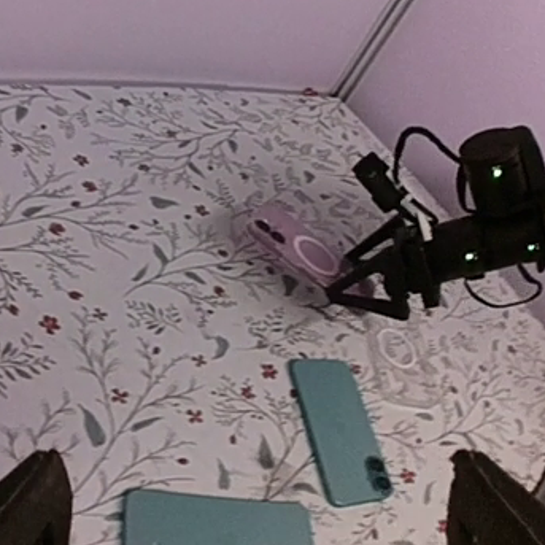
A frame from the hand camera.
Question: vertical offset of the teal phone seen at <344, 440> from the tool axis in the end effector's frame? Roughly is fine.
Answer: The gripper should go 0.29 meters down.

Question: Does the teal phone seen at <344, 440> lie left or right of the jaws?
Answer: For the teal phone seen at <344, 440>, it's right.

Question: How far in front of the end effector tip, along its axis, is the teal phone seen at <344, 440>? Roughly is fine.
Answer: Roughly 0.26 meters.

